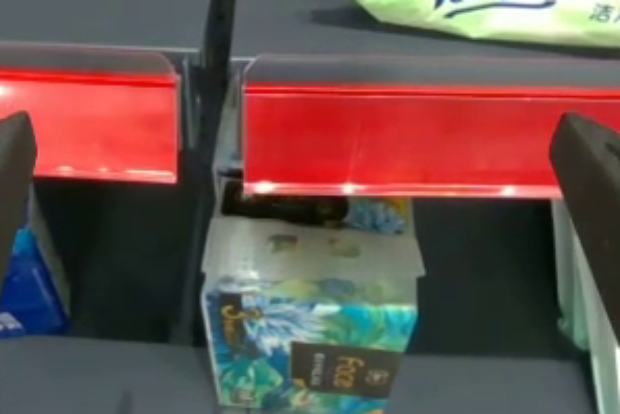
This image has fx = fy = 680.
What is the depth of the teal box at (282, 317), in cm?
43.3
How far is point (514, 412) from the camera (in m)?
0.570
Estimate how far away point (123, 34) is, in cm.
24.4
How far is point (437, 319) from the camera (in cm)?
62.4
